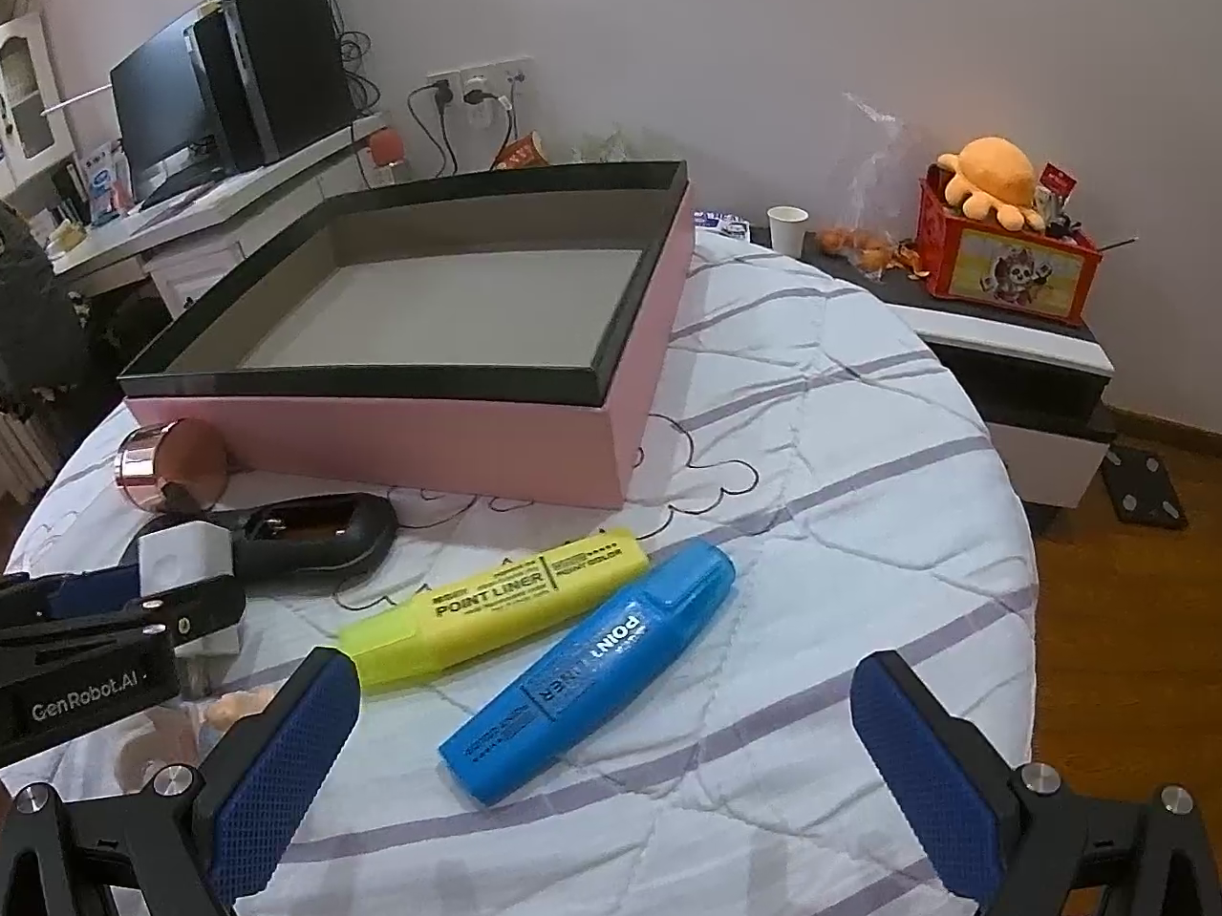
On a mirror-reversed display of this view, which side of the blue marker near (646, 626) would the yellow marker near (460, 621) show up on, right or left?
Right
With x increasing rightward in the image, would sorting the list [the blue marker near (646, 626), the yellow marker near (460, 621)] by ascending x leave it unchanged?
No
